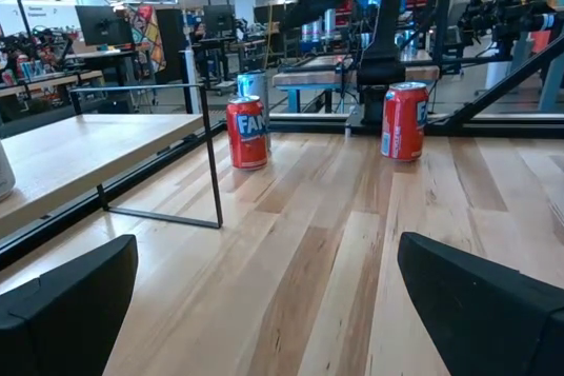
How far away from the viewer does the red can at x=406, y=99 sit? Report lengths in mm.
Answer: Looks like 533 millimeters.
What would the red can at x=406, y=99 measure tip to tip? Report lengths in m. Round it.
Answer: 0.13 meters or so.
